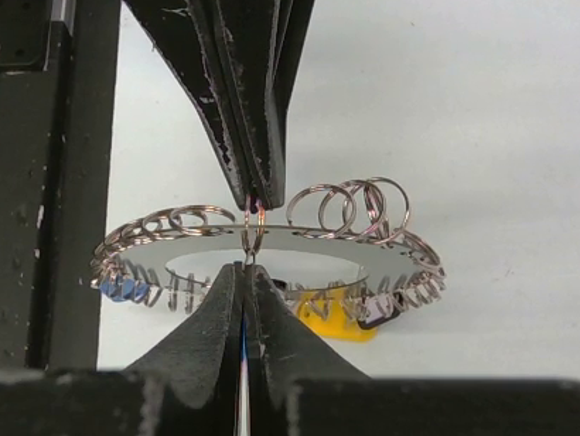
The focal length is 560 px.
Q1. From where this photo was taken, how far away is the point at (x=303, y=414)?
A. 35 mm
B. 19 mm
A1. A. 35 mm

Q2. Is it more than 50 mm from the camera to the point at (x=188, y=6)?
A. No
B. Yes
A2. B. Yes

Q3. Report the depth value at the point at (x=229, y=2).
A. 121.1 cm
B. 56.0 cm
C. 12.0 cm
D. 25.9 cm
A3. C. 12.0 cm

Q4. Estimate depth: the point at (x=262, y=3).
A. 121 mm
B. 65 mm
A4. A. 121 mm

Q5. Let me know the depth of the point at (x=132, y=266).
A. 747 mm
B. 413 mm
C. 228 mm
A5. C. 228 mm

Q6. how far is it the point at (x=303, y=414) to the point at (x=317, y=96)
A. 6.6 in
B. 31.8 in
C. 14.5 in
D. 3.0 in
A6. C. 14.5 in

